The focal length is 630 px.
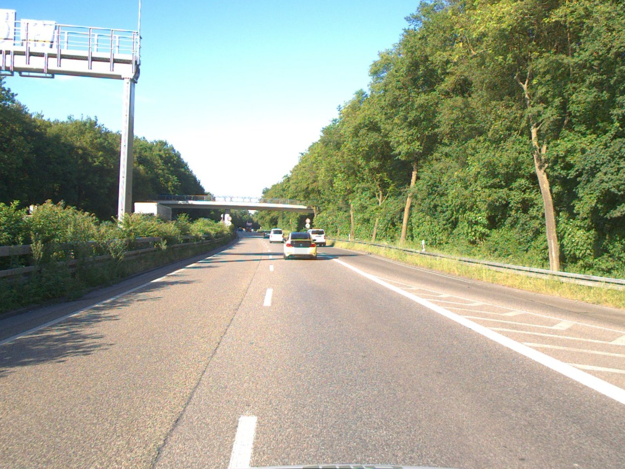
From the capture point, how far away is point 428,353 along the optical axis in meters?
8.05

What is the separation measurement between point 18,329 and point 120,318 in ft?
5.55

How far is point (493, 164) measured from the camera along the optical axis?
28.2 meters

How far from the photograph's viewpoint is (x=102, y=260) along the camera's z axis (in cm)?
1893

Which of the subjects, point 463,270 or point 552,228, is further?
point 463,270

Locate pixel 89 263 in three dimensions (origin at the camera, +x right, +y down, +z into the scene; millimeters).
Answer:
(-5771, 712, 16421)

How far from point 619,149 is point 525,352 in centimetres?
1268

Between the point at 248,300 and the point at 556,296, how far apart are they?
9960 mm

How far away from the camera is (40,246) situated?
506 inches

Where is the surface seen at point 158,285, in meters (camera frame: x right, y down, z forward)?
(-4.37, 1.36, 17.90)

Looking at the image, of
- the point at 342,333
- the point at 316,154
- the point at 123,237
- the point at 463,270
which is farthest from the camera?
the point at 316,154

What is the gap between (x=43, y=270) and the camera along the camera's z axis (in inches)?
523

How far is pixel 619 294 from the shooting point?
16.9 metres

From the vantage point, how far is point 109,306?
12.7m

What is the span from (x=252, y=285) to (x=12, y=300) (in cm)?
754

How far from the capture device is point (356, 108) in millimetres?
45901

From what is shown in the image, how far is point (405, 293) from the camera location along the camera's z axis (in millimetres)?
16195

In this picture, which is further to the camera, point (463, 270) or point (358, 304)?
point (463, 270)

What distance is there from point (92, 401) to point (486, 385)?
379cm

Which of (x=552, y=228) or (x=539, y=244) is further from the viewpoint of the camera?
(x=539, y=244)

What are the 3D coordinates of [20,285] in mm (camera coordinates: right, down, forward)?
(-5548, 914, 12055)

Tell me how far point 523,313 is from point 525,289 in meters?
7.90

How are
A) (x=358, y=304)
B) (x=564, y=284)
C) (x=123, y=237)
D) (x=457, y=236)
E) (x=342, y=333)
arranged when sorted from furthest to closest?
(x=457, y=236), (x=123, y=237), (x=564, y=284), (x=358, y=304), (x=342, y=333)
